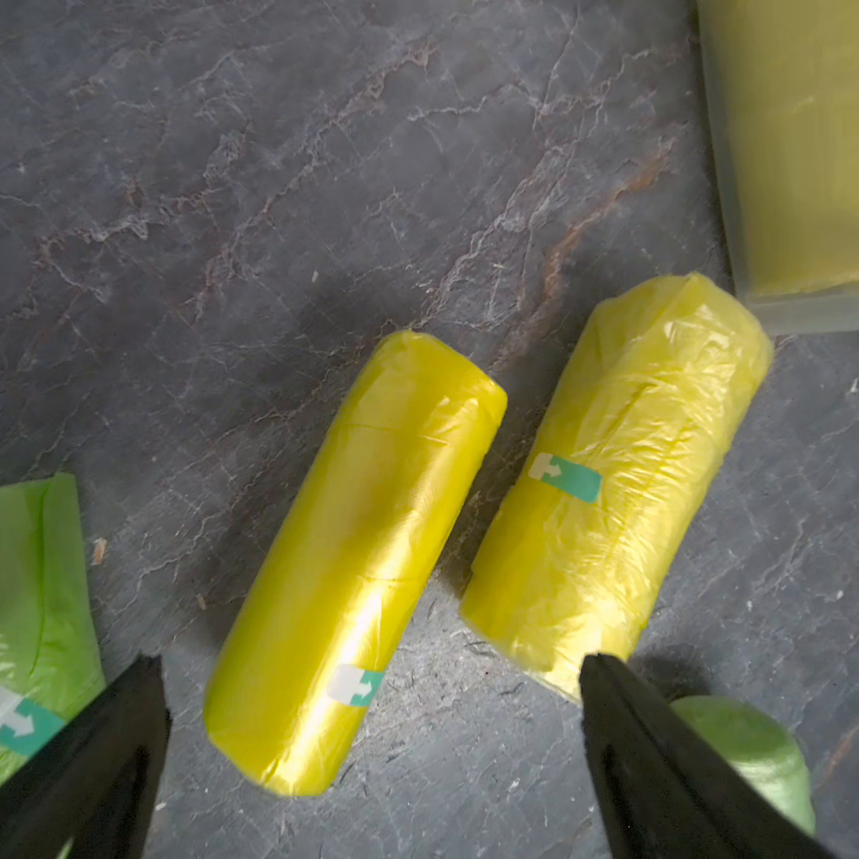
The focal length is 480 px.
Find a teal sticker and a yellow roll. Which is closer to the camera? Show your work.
Teal sticker: at (558, 472), depth ~ 16.6 cm
Yellow roll: at (348, 565), depth ~ 14.2 cm
Compare the depths: 14.2 < 16.6
Closer to the camera: yellow roll
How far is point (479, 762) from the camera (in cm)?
19.9
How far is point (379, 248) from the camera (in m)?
0.189
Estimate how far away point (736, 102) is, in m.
0.198
